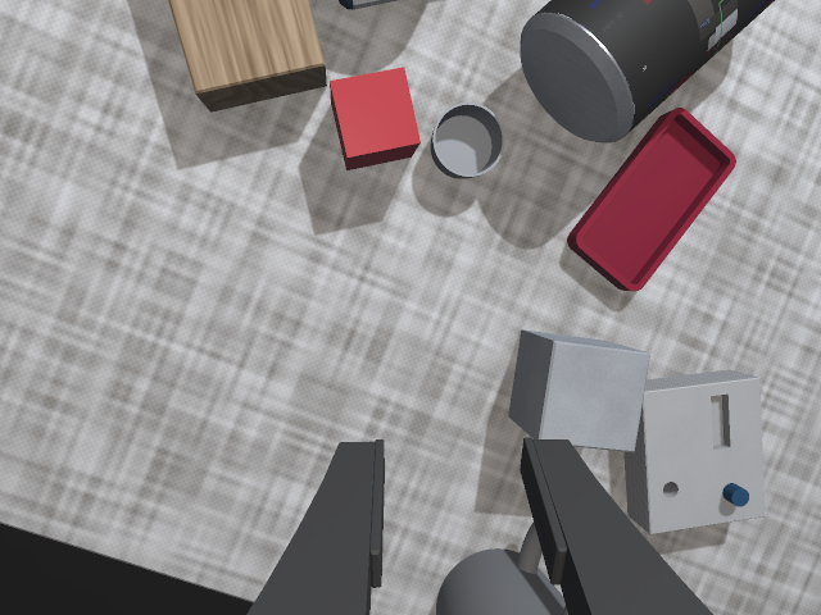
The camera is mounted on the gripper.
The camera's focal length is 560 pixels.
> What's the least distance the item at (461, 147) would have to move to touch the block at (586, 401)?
79 millimetres
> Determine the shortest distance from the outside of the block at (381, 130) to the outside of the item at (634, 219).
89 millimetres
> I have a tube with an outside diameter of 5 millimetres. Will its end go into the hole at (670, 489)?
yes
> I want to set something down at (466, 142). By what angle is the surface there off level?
0 deg
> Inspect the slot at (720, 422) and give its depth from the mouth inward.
5 millimetres
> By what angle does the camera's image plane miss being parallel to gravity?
82 deg
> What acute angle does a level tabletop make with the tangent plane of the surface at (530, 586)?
86 deg
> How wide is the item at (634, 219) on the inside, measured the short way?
38 millimetres
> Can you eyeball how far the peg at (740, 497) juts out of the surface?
7 millimetres
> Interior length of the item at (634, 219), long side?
81 millimetres
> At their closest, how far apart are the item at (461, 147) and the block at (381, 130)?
8 millimetres
